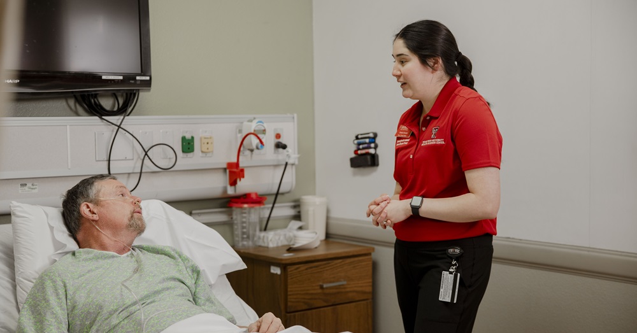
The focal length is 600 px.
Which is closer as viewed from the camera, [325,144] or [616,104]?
[616,104]

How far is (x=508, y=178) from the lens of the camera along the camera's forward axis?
244 centimetres

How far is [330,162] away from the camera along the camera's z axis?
3.30m

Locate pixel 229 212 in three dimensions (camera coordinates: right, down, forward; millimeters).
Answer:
(-454, 233, 3047)

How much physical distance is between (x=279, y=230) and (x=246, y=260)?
0.29m

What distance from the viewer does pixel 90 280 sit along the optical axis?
1.87m

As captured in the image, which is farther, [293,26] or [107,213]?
[293,26]

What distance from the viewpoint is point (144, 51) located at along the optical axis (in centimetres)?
266

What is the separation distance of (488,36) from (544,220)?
78 cm

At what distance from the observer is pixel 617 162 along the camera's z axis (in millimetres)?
2090

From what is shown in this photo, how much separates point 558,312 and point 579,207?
15.9 inches

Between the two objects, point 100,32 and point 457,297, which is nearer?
point 457,297

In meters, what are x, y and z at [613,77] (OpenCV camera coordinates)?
(1.03, -0.31, 2.09)

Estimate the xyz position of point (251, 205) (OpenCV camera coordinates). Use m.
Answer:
(-0.32, 0.19, 2.89)

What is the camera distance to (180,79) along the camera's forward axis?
2916 mm

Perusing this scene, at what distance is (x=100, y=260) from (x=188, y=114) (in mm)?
1127

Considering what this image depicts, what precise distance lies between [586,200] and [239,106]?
172cm

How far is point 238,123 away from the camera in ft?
9.80

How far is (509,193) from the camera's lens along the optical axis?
2.44 metres

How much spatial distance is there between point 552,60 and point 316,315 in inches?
58.0

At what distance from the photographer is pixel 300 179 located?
11.0 feet

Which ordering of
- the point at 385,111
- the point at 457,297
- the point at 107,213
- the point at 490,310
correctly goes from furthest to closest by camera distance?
the point at 385,111, the point at 490,310, the point at 107,213, the point at 457,297

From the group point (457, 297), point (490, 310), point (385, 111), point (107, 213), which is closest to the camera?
point (457, 297)
